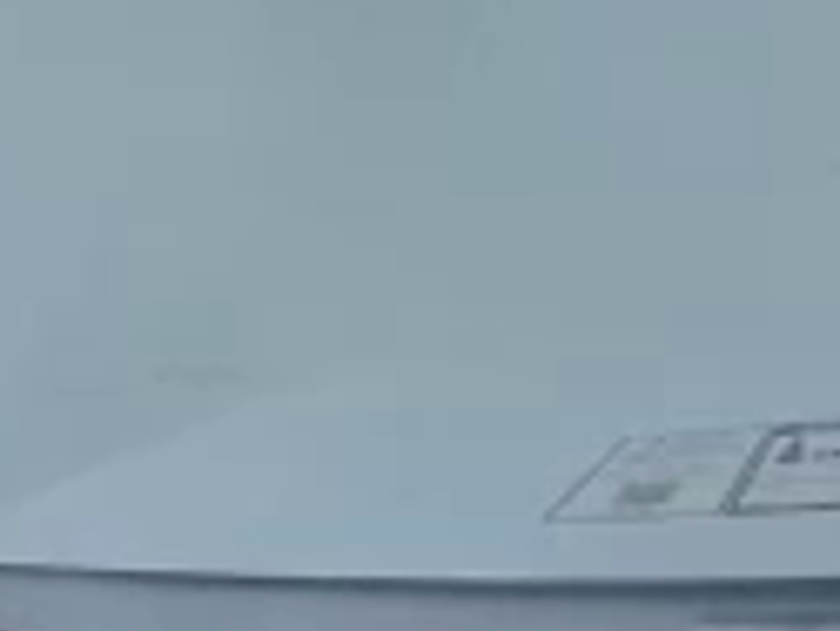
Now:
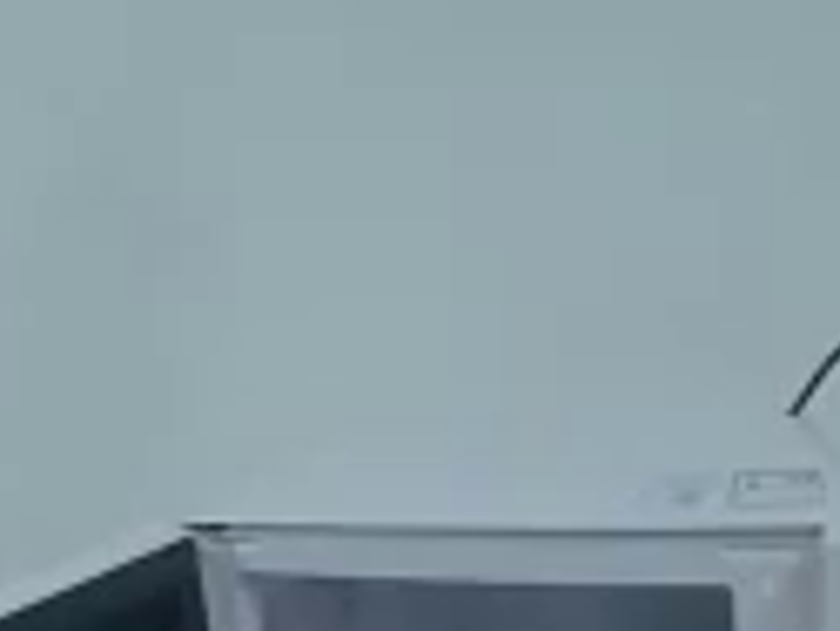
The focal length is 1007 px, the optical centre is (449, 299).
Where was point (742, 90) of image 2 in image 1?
out of view
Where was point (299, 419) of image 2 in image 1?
[329, 361]
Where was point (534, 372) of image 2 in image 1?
[601, 273]
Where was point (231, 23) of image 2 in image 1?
out of view
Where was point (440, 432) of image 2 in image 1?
[494, 363]
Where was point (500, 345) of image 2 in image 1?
[554, 243]
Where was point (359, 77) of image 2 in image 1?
out of view
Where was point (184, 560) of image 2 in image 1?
out of view
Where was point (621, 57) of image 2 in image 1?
out of view
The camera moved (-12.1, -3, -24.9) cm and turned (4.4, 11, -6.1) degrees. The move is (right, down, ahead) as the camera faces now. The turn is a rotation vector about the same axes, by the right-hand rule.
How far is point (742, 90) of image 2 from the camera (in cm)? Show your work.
Match in image 1: out of view, so can't triangulate
Estimated depth ≈ 94.9 cm
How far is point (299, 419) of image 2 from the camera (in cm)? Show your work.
Match in image 1: (329, 361)
Lens distortion: small
With the camera's turn undone = (329, 361) rotated by (-4.4, -11, 6.1) degrees = (114, 419)
Shift in x = 114 - 299 = -185 px
Pixels from centre = 114 - 449 = -335 px
Depth = (focal length × move right - pixels from centre × move ahead) / shift = (1007 × (-12.1) - (-335) × (-24.9)) / (-185) = (-12184.7 - 8341.5) / (-185) = -20526.2 / (-185) = 111.0 cm
